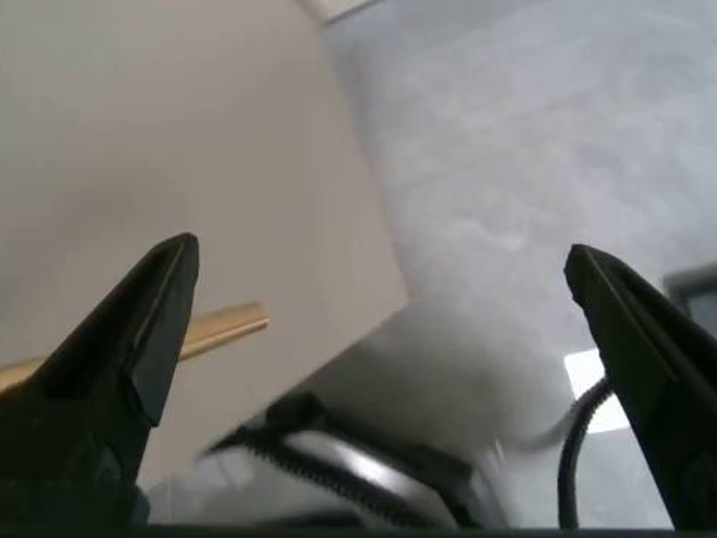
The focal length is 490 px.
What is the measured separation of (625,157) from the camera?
61.7 cm

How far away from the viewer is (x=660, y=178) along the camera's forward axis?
0.61 m

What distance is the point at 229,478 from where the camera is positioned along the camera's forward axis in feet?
1.77

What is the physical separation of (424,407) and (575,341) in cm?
23.0

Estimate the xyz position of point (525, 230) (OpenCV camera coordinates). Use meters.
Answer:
(0.222, -0.051, 0.657)

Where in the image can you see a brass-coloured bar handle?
(230, 320)

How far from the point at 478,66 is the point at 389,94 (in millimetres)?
127

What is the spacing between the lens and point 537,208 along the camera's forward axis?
2.135 feet

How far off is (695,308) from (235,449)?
56.8 centimetres

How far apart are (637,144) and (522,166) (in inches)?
5.43

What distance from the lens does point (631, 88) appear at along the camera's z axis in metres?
0.61

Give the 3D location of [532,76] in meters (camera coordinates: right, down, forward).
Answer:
(0.227, -0.252, 0.640)

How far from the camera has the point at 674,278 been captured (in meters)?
0.61

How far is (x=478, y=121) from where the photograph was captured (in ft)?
2.19

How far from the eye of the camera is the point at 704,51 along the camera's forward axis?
1.915 ft
